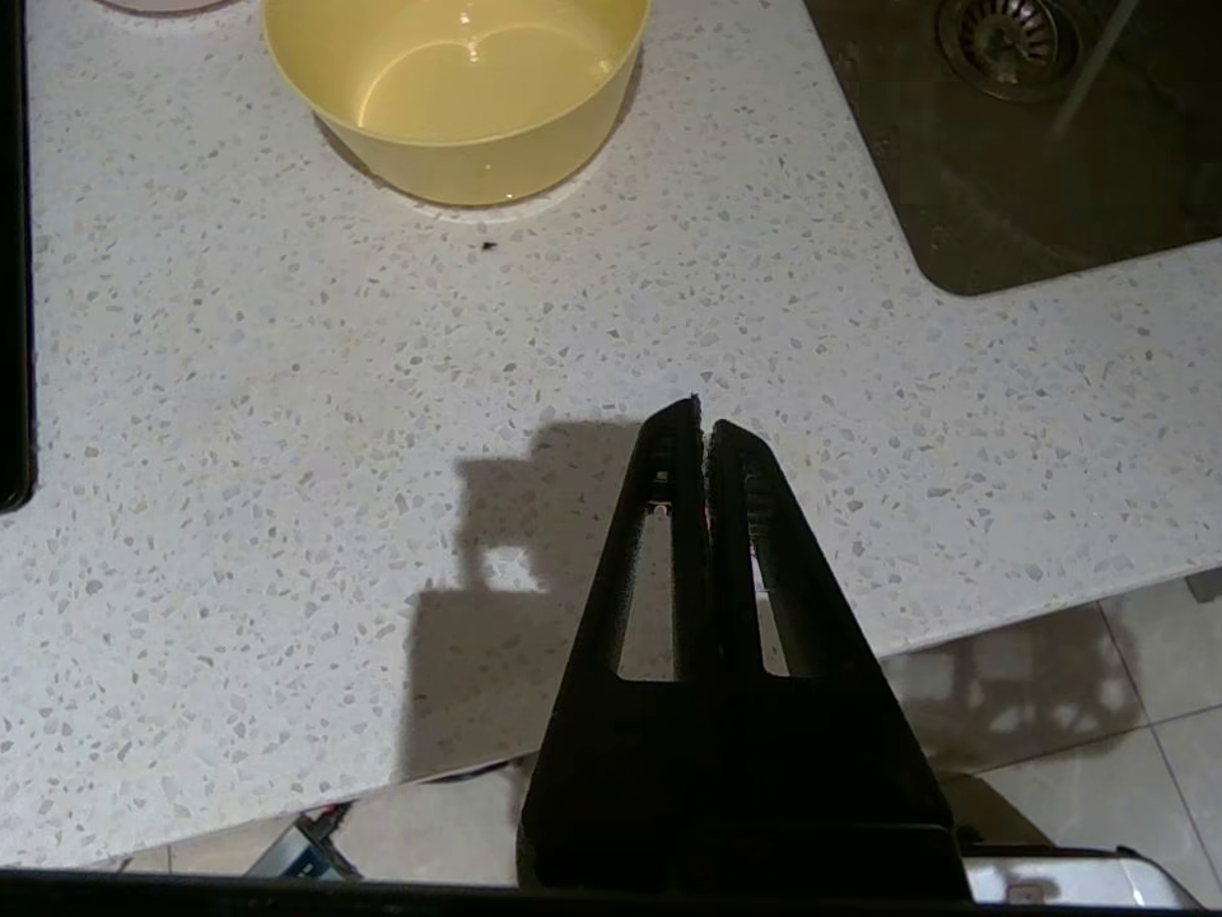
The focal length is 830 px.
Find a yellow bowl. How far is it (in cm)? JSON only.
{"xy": [465, 91], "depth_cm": 29.5}
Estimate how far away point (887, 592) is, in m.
0.24
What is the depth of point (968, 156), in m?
0.28
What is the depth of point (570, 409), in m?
0.26
